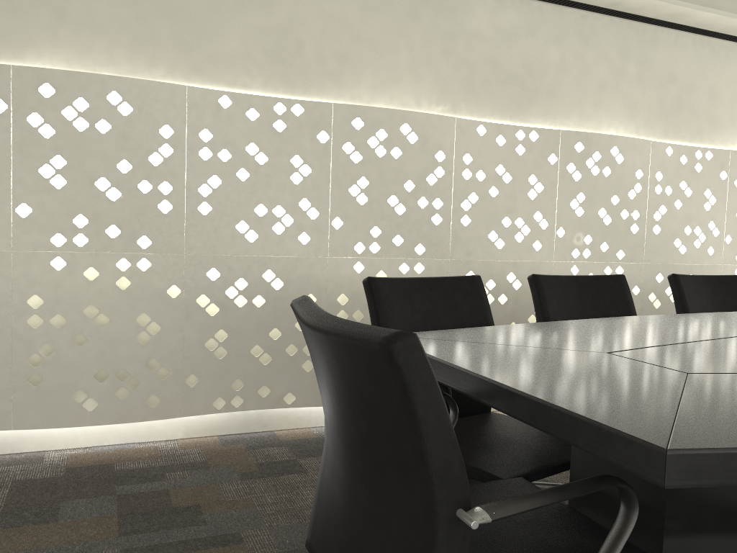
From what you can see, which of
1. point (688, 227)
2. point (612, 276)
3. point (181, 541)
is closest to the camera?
point (181, 541)

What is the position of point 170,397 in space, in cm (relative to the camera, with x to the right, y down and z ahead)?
(-78, 48, 252)

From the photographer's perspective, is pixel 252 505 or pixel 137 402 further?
pixel 137 402

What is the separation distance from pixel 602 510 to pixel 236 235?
181 cm

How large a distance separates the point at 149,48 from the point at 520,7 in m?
1.75

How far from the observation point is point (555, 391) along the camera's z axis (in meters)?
0.88

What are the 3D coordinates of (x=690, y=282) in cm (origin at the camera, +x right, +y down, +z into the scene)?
(121, 2, 239)

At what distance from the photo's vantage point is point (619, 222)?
335 centimetres

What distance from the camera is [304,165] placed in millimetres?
2727

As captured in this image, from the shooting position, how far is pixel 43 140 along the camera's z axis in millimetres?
2286

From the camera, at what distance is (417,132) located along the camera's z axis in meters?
2.84

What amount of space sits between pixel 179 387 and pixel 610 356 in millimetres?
1844

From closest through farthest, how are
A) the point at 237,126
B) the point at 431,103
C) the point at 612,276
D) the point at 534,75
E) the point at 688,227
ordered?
the point at 612,276 → the point at 237,126 → the point at 431,103 → the point at 534,75 → the point at 688,227

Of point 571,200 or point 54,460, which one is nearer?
point 54,460

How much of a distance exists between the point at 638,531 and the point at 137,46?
232 centimetres

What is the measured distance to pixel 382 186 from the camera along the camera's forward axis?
9.21 feet

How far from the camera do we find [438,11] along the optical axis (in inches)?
115

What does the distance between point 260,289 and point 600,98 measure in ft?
6.67

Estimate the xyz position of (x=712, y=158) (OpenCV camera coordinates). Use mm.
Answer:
(1925, -659, 3575)

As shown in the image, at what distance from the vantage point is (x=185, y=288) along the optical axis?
2.52 meters

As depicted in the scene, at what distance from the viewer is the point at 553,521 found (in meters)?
1.07

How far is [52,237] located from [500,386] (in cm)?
198

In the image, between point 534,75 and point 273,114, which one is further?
point 534,75
